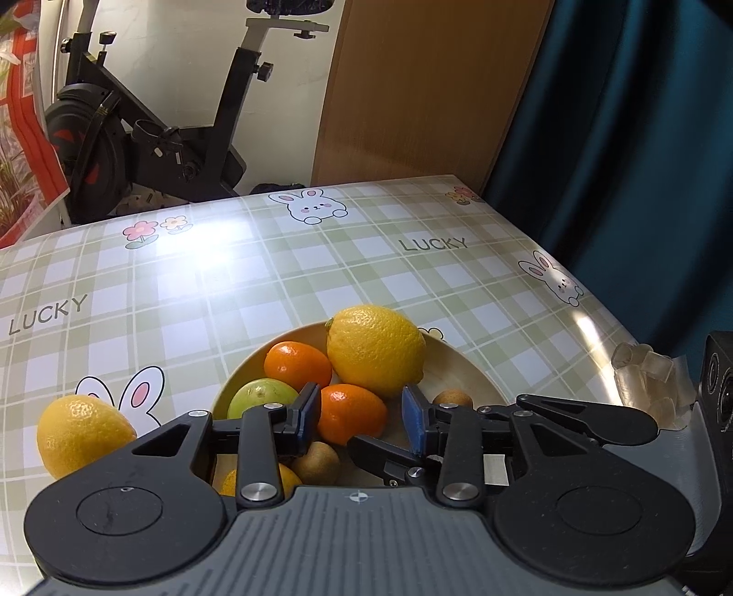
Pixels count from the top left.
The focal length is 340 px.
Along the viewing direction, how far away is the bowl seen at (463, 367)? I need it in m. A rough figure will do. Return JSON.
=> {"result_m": 0.23}
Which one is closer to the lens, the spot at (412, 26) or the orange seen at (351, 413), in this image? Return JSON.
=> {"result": "orange seen at (351, 413)"}
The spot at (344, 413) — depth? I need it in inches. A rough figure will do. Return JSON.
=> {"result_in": 7}
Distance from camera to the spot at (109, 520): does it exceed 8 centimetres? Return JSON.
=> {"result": false}
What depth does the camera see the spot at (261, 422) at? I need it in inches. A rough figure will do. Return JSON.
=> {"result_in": 4}
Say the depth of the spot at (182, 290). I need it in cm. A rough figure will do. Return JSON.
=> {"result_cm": 26}
